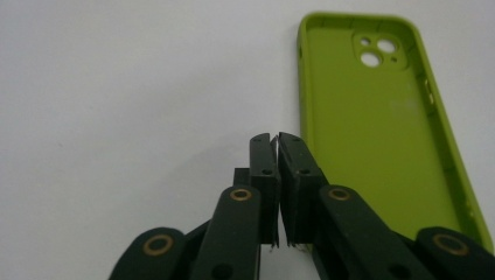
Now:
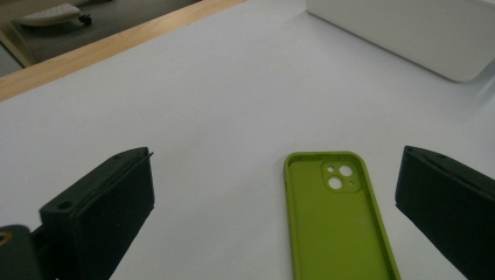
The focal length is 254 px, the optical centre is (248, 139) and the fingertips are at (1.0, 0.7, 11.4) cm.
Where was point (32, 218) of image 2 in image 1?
out of view
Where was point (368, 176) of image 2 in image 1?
[423, 49]
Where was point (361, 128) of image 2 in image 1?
out of view
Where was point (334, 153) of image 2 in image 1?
[373, 17]
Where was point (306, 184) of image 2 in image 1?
[328, 57]
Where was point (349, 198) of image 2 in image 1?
[390, 77]
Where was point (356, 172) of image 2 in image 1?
[401, 47]
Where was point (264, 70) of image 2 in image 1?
out of view
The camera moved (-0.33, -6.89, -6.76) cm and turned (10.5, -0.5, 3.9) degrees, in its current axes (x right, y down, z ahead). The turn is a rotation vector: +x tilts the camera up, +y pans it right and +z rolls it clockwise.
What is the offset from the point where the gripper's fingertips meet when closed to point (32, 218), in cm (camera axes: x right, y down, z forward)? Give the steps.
Same point in image 1: out of view, so can't triangulate
Depth by eye: about 22.6 cm
Right of the camera: about -19.4 cm
Down from the camera: about 7.1 cm
From the fingertips = (right, down, depth) - fingertips = (-19.4, 7.1, 22.6) - (1.0, 0.7, 11.4) = (-20.4, 6.4, 11.2) cm
Between the fingers? no
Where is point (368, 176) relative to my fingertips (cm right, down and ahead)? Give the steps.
Same point in image 1: (423, 49)
Lens distortion: small
Without the rotation = (423, 49) rotated by (-10.5, 0.5, -3.9) degrees = (413, 87)
Disparity in y = 87 - 176 = -89 px
Pixels from centre = 87 - 139 = -52 px
Depth = (focal length * move down - pixels from centre * move ahead) / disparity = (254 * (-6.89) - (-52) * (-6.76)) / (-89) = (-1750.06 - 351.52) / (-89) = -2101.58 / (-89) = 23.6 cm
Right of the camera = (x - centre x) * depth / focal length = (368 - 248) * 23.6 / 254 = 11.1 cm
Down from the camera = (y - centre y) * depth / focal length = (176 - 139) * 23.6 / 254 = 3.4 cm
From the fingertips = (right, down, depth) - fingertips = (11.1, 3.4, 23.6) - (1.0, 0.7, 11.4) = (10.1, 2.7, 12.2) cm
Between the fingers? no
